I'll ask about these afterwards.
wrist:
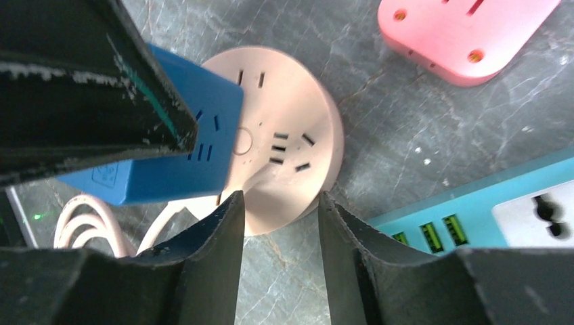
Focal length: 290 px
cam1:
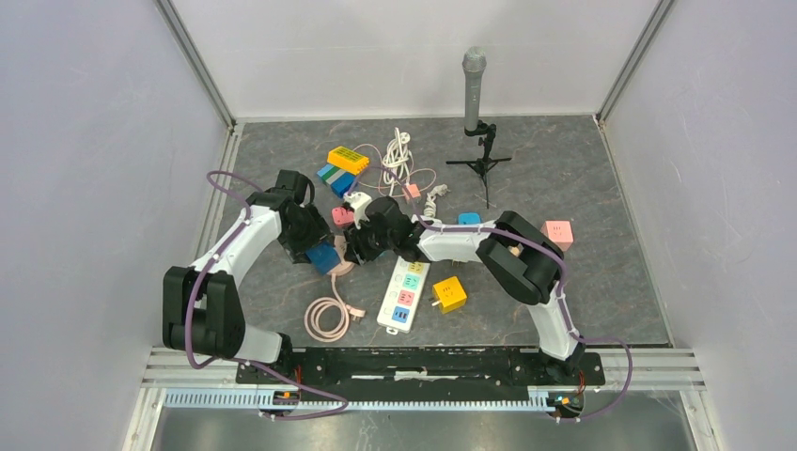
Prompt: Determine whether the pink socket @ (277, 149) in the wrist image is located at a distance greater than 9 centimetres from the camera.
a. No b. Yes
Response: b

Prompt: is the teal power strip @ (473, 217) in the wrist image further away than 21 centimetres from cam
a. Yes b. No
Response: b

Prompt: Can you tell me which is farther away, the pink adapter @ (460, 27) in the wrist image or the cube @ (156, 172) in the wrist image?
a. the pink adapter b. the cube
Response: a

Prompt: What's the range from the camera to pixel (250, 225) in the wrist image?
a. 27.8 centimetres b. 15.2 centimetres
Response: b

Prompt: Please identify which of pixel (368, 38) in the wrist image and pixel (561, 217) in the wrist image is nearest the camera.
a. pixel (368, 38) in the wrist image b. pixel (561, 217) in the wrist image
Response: b

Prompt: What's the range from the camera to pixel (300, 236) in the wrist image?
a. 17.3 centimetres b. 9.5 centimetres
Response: a

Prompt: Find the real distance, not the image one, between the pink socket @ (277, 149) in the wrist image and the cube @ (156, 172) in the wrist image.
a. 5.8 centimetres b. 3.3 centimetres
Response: a

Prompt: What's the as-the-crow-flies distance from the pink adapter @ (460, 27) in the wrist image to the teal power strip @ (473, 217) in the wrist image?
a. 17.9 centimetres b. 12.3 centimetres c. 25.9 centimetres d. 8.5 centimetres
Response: d

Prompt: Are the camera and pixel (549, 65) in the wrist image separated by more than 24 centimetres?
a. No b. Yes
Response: a

